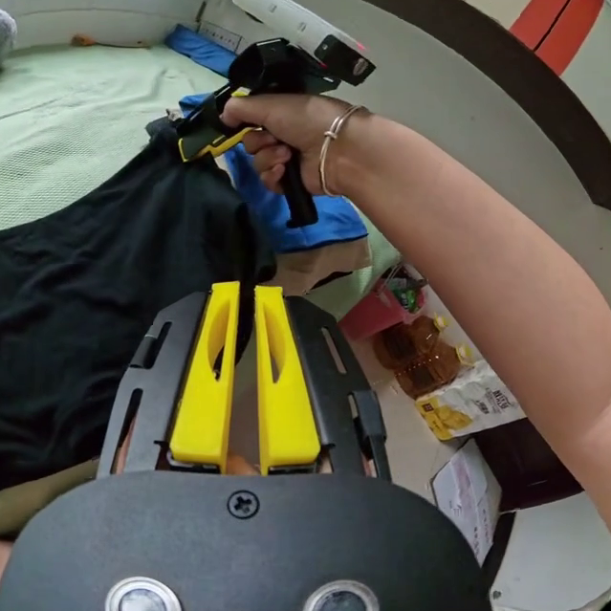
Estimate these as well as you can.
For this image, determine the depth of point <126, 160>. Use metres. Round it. 0.39
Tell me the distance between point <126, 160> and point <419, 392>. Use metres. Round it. 1.56
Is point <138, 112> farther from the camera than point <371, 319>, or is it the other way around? point <371, 319>
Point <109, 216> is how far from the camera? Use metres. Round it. 0.30
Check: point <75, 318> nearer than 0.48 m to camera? yes
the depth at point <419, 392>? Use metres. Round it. 1.37
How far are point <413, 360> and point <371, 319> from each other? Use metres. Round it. 0.35
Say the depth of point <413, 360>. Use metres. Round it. 1.33
